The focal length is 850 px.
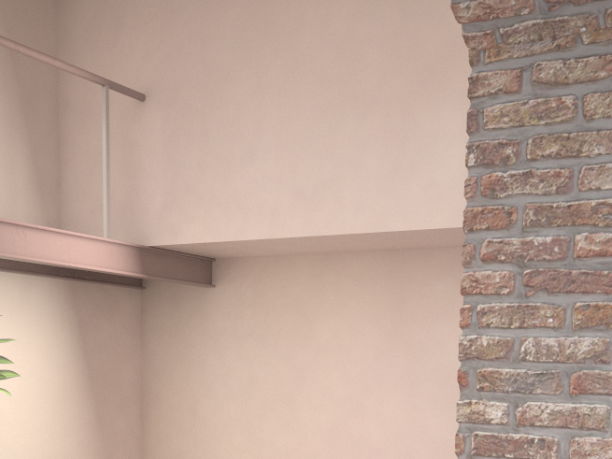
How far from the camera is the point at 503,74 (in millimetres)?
2154

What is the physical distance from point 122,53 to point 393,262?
7.44ft

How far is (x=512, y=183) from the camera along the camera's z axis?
2096mm

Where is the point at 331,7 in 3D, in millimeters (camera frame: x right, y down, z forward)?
(160, -1216, 5349)

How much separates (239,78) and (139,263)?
4.37 ft

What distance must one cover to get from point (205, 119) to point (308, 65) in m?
0.80

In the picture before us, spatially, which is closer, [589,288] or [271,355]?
[589,288]

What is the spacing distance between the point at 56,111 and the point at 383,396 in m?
3.04

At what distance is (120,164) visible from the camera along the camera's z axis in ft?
20.2

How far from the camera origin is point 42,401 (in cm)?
595

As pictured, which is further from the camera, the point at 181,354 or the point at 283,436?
the point at 181,354

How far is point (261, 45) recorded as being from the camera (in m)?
5.60

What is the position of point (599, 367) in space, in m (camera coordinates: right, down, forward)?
(0.68, 0.31, 1.91)

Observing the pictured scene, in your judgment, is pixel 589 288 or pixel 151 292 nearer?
pixel 589 288

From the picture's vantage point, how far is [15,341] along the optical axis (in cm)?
584

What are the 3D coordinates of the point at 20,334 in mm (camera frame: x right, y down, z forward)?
(-1912, 706, 5880)

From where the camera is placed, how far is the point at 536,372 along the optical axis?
77.9 inches

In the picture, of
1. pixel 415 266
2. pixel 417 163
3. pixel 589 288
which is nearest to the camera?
pixel 589 288

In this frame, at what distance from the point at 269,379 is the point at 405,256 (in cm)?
135

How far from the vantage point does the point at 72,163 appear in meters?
6.40

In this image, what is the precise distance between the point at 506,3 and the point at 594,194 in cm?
47

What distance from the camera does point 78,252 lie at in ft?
17.9

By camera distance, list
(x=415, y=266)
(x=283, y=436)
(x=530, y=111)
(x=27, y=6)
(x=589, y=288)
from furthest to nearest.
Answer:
(x=27, y=6) > (x=283, y=436) > (x=415, y=266) > (x=530, y=111) > (x=589, y=288)
